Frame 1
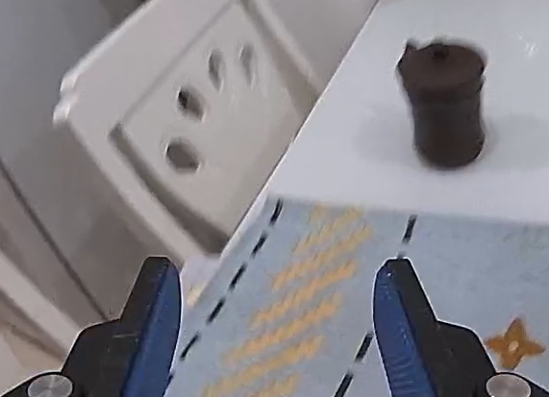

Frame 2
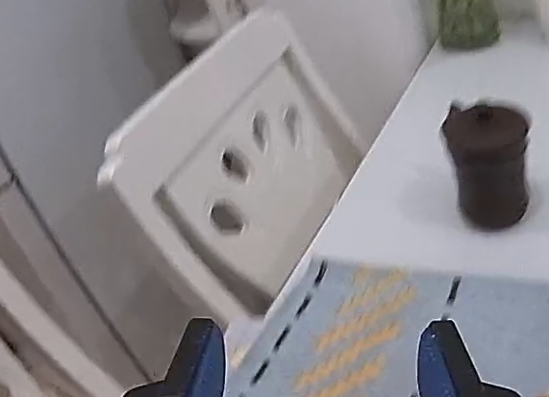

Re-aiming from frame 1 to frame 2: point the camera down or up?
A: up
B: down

A

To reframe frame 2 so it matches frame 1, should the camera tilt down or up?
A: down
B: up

A

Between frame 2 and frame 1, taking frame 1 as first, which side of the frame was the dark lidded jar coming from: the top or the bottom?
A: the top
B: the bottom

A

